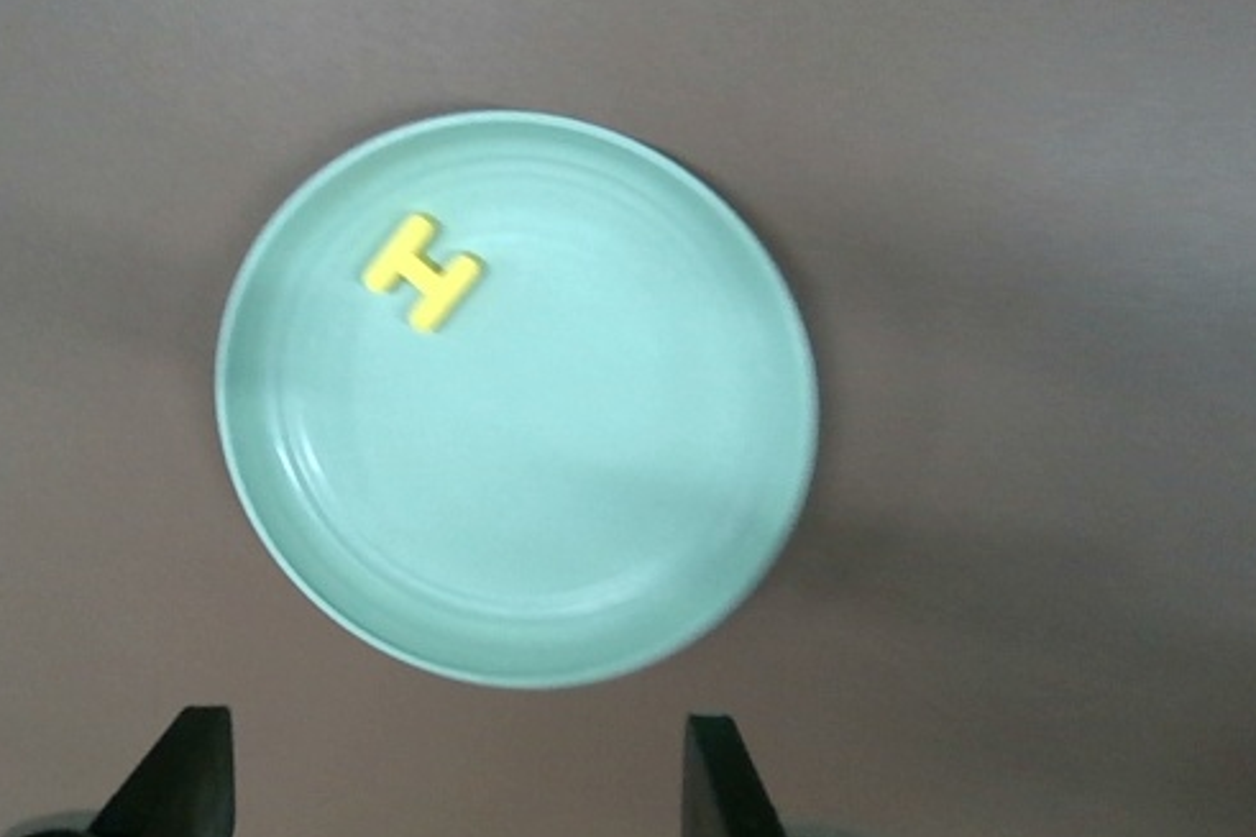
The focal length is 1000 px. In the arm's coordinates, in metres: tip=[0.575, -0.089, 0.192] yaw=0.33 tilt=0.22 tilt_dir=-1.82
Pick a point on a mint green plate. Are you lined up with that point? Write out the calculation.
Mint green plate: at (538, 490)
Going straight down, the gripper lands at: (556, 433)
Error right in the picture ~ -0.007 m
Error up in the picture ~ -0.022 m
Picture right, in the arm's axes = (cos(yaw), sin(yaw)) = (cos(0.33), sin(0.33)) = (0.946, 0.324)
Picture up, in the arm's axes = (-sin(yaw), cos(yaw)) = (-0.324, 0.946)
Move = error right * picture right + error up * picture up = -0.007 * (0.946, 0.324) + (-0.022) * (-0.324, 0.946) = (0.001, -0.023) m
Goal = tip + move = (0.575, -0.089) + (0.001, -0.023) = (0.576, -0.112) m
Length of the move = sqrt(0.001**2 + (-0.023)**2) = 0.023 m
Lined up (within 0.02 m)? 0.023 >= 0.02, so no
